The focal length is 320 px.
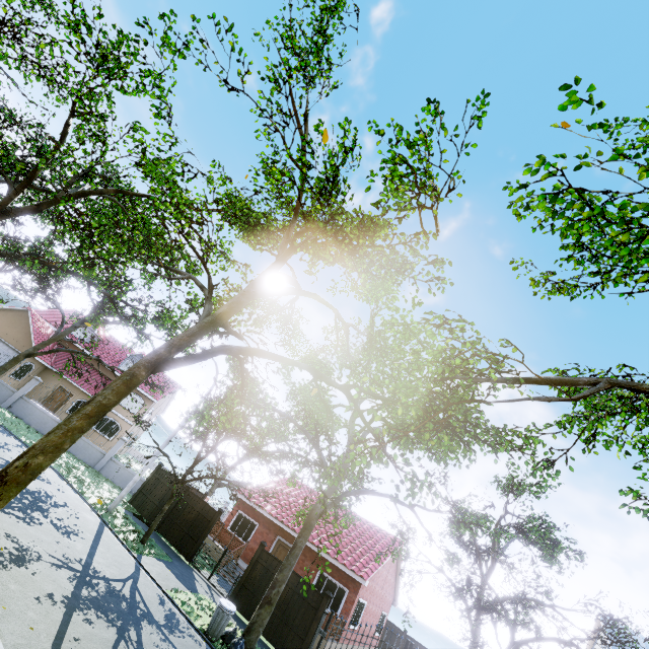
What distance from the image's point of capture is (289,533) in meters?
20.7

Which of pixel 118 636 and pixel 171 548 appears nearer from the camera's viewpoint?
pixel 118 636

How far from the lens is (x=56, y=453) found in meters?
6.58

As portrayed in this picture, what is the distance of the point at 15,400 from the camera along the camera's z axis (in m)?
22.2

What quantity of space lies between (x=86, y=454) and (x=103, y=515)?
33.1 feet

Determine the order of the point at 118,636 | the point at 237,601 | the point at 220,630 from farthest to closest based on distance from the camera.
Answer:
1. the point at 237,601
2. the point at 220,630
3. the point at 118,636

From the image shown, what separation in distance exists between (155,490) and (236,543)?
5.79m

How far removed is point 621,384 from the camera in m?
5.65

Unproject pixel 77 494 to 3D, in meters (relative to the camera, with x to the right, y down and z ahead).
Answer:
(-11.79, 8.11, 15.49)

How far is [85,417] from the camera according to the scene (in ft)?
22.5

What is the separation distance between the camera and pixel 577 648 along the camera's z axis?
1254 cm

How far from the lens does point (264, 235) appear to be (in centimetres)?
1350

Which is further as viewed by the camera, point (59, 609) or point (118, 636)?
point (118, 636)

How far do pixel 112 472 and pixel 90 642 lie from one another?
758 inches

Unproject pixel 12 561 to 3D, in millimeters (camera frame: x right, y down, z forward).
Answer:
(-7320, 5558, 7617)

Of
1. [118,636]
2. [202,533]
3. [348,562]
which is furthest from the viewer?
[348,562]

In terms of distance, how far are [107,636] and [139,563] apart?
603 cm

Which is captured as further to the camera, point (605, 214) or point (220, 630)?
point (220, 630)

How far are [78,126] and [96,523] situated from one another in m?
15.1

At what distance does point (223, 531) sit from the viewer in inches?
868

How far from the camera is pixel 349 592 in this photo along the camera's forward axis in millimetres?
17734

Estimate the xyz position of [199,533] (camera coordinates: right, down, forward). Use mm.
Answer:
(-6483, 10839, 16797)

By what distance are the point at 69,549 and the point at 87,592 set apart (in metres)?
2.23
